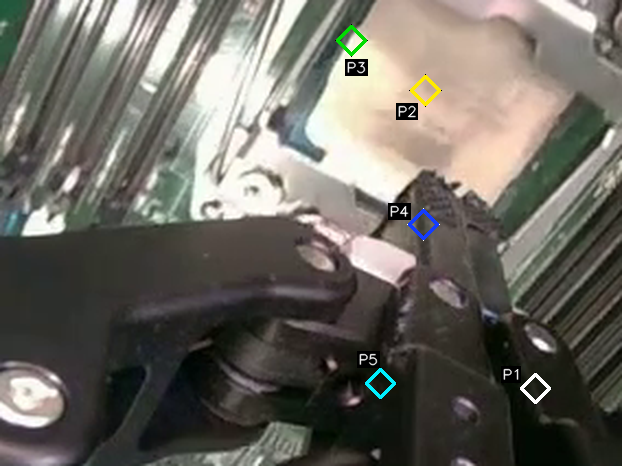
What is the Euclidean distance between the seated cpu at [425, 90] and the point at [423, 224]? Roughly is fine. ~37 mm
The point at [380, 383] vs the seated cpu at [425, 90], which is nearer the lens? the point at [380, 383]
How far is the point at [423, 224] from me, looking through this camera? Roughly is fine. ~144 mm
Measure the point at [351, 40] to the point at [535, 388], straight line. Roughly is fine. ~83 mm
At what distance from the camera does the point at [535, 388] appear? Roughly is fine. ~109 mm
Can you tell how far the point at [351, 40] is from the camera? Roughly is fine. ~166 mm
